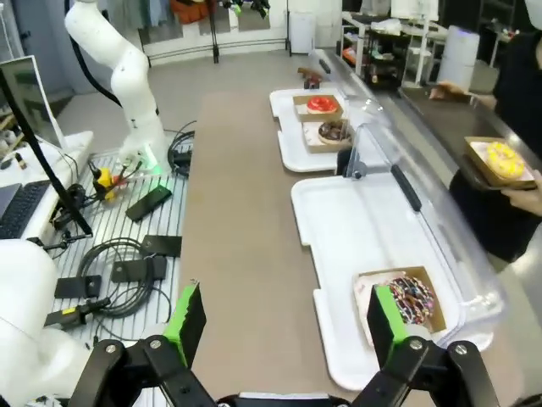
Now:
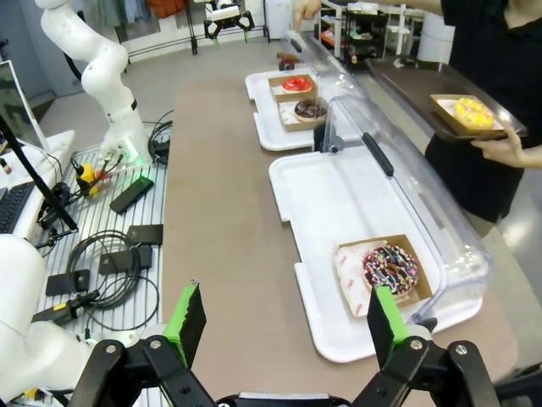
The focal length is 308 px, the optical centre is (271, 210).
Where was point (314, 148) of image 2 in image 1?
[337, 172]
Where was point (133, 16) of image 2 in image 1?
[157, 20]
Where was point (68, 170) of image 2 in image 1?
[84, 171]
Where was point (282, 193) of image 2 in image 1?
[304, 217]
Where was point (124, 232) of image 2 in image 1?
[139, 241]
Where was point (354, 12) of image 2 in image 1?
[377, 31]
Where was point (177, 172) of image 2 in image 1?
[198, 186]
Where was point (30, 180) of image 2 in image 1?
[46, 178]
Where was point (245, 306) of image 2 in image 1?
[261, 328]
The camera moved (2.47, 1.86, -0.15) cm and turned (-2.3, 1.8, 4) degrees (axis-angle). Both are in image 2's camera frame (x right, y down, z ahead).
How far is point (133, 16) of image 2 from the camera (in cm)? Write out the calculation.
In image 1: (157, 20)
Lens distortion: too large to triangulate
Depth ≈ 302.6 cm
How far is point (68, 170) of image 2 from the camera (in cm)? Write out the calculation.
In image 1: (84, 171)
Lens distortion: too large to triangulate
Depth ≈ 102.4 cm
